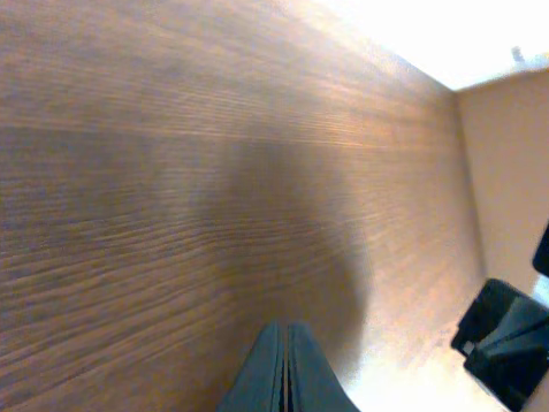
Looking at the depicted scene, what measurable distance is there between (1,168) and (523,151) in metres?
0.883

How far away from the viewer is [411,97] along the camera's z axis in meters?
0.551

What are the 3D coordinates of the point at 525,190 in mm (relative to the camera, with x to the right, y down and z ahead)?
(529, -33, 761)

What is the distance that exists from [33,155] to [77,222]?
0.031 meters

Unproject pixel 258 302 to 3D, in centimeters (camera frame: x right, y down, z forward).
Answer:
(-1.0, 6.1, 23.6)

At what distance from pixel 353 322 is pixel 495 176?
2.118 feet

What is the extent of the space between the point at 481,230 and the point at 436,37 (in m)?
0.464

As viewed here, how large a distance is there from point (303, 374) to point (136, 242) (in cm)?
13.2

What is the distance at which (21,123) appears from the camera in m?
0.149

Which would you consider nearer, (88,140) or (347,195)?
(88,140)

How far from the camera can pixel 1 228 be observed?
0.139 m

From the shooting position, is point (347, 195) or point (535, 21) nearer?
point (347, 195)

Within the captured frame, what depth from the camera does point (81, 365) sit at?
0.152m

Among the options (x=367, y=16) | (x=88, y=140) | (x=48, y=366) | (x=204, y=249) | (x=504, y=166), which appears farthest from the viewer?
(x=504, y=166)

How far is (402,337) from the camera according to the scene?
1.305ft

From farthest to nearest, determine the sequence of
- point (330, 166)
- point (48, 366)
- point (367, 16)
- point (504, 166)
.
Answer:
point (504, 166) > point (367, 16) > point (330, 166) > point (48, 366)

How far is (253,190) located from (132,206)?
88mm

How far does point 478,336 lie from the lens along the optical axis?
27.0cm

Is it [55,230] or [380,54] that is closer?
[55,230]

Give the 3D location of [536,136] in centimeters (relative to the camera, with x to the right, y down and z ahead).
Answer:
(54.0, -14.3, 74.1)

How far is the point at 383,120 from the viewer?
0.449 metres

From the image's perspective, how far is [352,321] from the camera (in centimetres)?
32.3

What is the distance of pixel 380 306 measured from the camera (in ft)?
1.212
